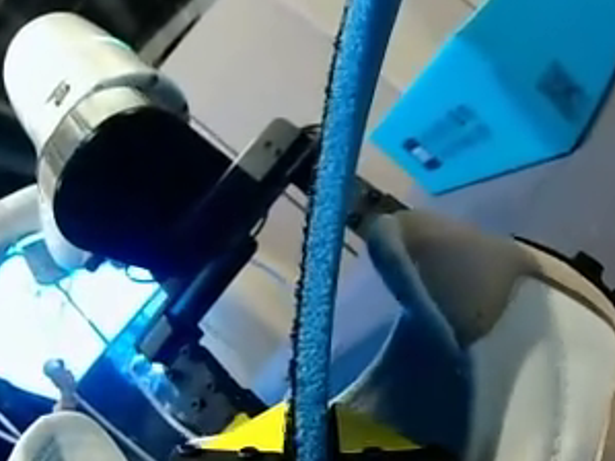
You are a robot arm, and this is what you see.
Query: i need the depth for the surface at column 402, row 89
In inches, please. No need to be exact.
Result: 69 in from the camera.
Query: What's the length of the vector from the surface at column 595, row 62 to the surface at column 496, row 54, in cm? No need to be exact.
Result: Approximately 12 cm.
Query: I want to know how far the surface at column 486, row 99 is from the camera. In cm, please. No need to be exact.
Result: I'd estimate 36 cm.
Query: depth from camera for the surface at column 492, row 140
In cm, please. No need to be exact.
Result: Looks like 41 cm.
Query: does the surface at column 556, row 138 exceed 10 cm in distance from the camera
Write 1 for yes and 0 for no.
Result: 1
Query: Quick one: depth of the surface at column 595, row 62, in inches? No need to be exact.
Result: 13 in or so.
